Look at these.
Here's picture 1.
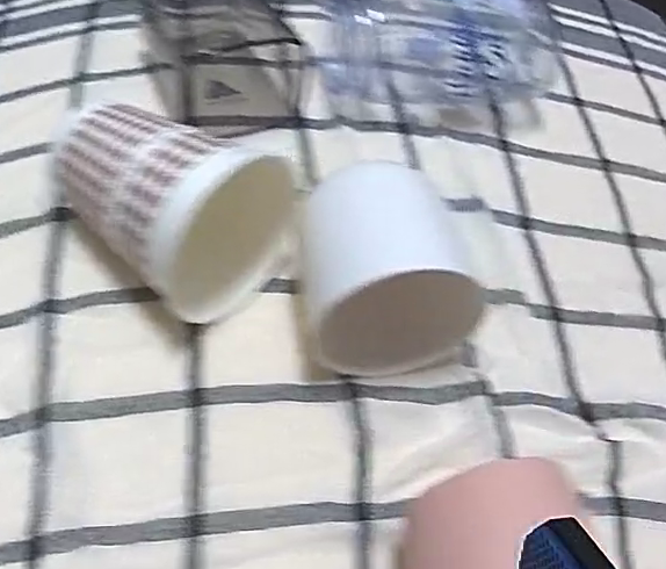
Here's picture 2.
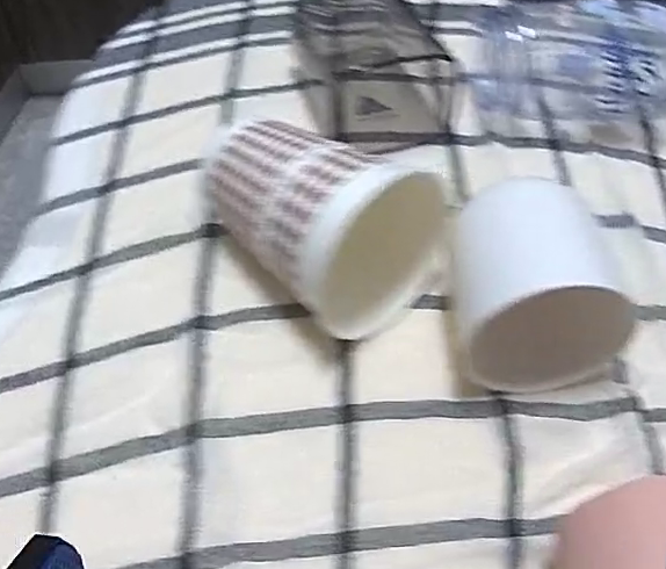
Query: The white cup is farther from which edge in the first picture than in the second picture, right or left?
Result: Right
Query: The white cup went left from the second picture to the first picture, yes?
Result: Yes
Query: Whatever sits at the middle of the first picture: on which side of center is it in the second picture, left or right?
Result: Right
